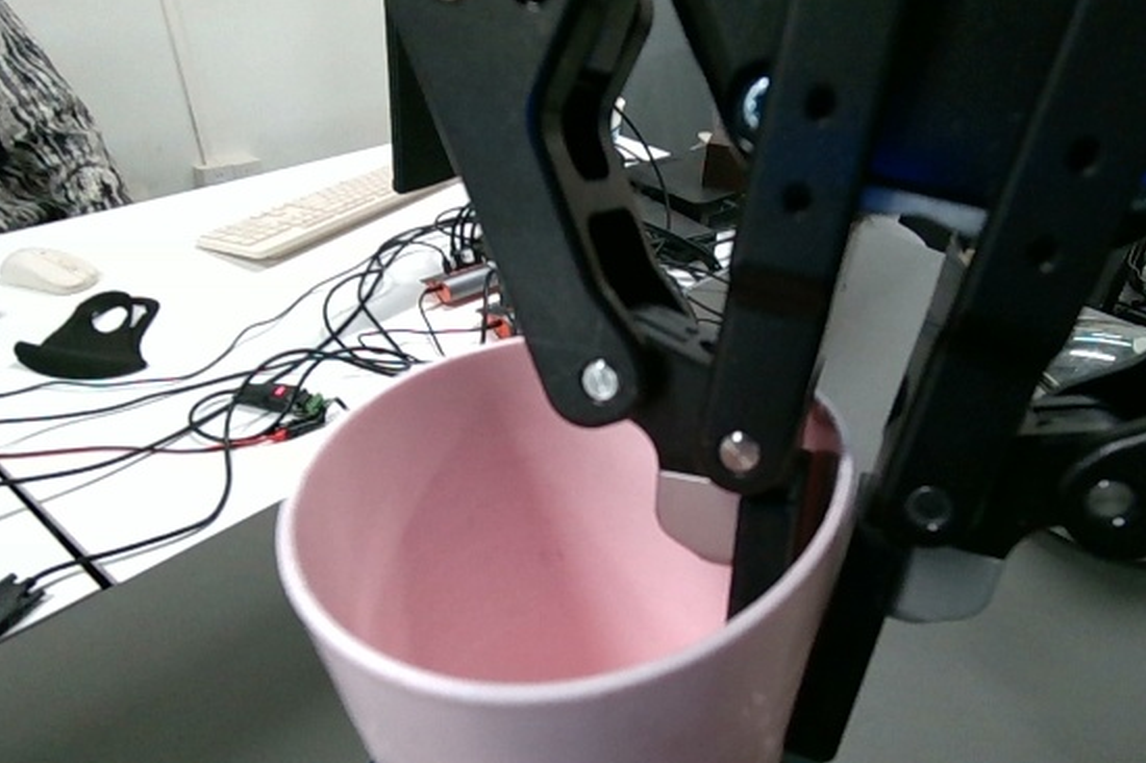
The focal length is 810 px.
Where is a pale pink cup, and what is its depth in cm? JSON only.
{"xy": [569, 722], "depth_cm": 7.6}
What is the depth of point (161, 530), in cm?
67.6
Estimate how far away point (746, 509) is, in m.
0.099
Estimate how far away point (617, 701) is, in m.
0.075
